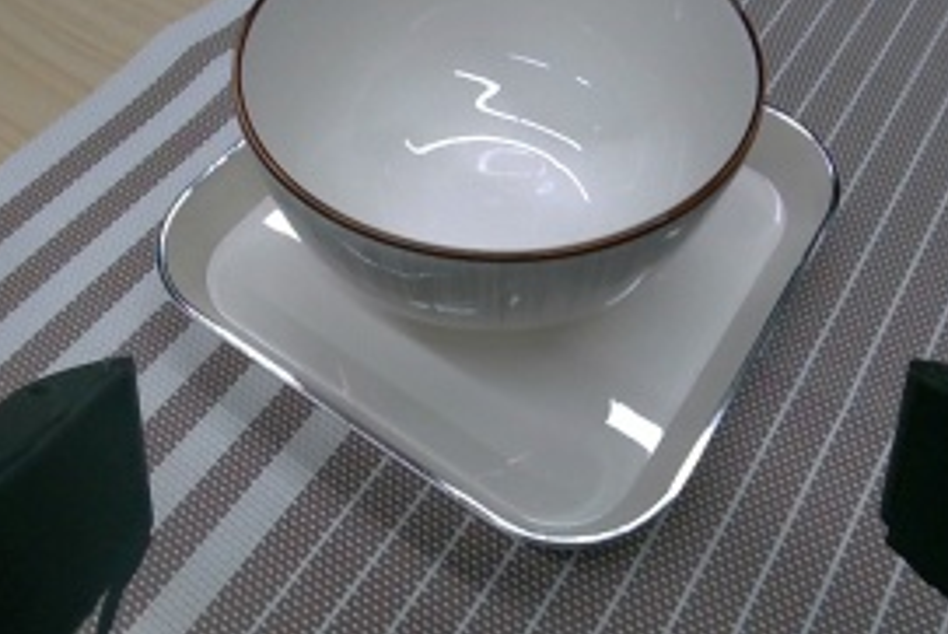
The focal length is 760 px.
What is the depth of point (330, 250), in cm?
15.6
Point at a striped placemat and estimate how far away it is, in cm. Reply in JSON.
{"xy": [341, 618], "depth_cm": 17.2}
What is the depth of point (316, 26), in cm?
19.0
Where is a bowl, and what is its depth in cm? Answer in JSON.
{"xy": [505, 218], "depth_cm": 22.2}
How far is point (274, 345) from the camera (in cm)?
20.6
